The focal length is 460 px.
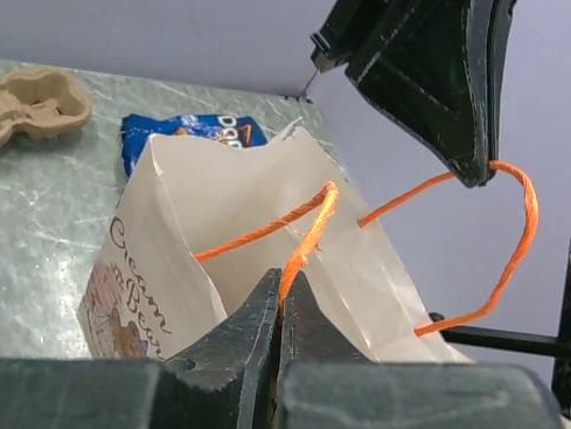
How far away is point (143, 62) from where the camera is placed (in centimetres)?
84.7

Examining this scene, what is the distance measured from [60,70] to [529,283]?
76.2cm

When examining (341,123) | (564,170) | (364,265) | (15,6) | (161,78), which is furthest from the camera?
(341,123)

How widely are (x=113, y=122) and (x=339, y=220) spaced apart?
0.589m

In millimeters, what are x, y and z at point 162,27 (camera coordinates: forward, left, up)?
(796, 210, 320)

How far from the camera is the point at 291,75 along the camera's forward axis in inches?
39.88

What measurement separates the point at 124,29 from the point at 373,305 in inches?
27.39

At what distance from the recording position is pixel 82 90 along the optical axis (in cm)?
69.2

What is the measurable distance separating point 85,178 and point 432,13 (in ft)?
1.995

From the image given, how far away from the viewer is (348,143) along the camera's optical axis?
3.214 feet

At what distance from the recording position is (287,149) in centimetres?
28.8

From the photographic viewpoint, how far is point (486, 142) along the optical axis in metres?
0.215

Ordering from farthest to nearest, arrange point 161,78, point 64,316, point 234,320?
point 161,78 → point 64,316 → point 234,320

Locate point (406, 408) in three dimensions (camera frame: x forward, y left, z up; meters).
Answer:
(0.031, -0.008, -0.013)

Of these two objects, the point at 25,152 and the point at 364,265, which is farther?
the point at 25,152

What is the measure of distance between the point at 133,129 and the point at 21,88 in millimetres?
158

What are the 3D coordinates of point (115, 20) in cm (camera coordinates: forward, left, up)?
(75.7, 27.7, 31.5)

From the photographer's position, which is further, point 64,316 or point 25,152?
point 25,152

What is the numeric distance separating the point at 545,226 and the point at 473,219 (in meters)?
0.117

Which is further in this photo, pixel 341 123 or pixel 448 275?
pixel 341 123

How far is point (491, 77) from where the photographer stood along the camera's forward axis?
206 mm

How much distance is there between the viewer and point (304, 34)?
920 mm

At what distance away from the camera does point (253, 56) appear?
92.6 cm
